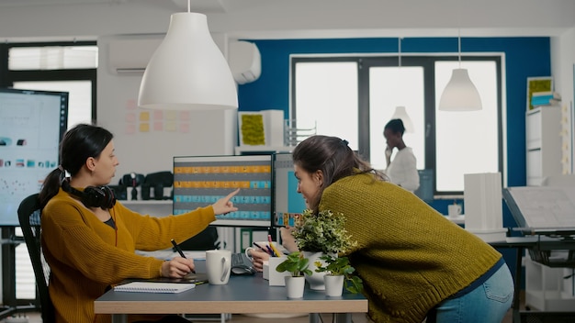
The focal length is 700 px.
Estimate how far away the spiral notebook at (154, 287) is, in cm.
202.1
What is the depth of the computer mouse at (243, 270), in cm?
239.8
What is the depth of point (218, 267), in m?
2.15
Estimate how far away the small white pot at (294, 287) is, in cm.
187.4
